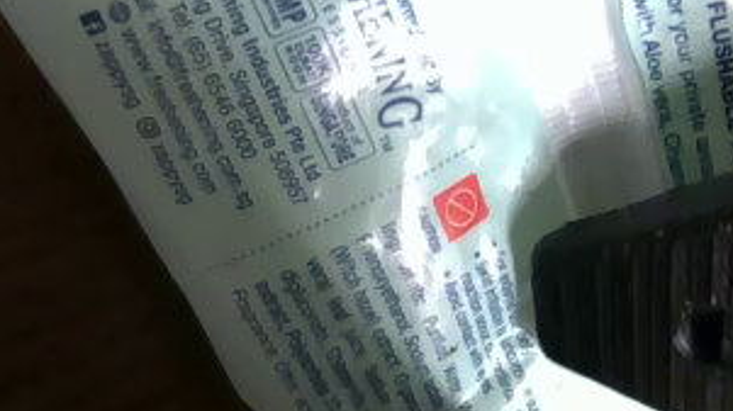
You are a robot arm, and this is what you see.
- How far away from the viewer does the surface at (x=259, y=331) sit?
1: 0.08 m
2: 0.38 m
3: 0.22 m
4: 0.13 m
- 1
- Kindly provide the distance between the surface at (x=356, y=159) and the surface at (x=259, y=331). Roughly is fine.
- 0.02 m
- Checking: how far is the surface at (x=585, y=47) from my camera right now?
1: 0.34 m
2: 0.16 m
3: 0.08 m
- 3
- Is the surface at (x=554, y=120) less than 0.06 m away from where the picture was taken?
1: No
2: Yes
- 1
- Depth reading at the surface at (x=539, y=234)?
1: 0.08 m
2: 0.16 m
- 1
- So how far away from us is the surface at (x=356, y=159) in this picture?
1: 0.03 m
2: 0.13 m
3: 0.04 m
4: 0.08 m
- 4
